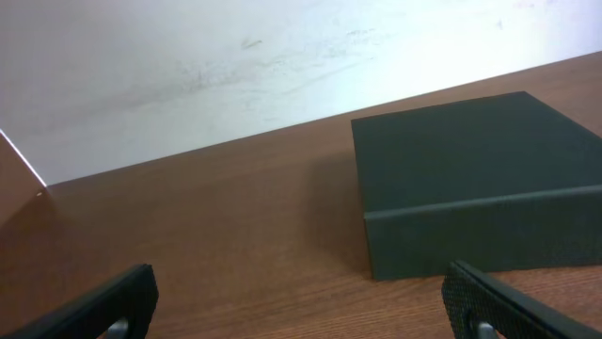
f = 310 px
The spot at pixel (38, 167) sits 637 mm from the camera.
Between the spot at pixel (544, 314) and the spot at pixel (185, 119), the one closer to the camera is the spot at pixel (544, 314).
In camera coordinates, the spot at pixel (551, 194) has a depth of 216 mm.
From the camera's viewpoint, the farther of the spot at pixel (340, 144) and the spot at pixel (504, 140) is the spot at pixel (340, 144).
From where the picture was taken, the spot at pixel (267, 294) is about 297 mm away.
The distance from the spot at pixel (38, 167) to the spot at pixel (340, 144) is 634 mm.
